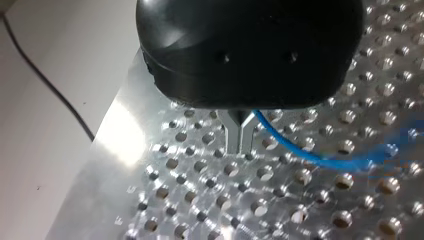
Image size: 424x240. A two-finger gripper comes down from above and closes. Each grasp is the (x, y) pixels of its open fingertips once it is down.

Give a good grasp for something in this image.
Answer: [[267, 125], [319, 170]]

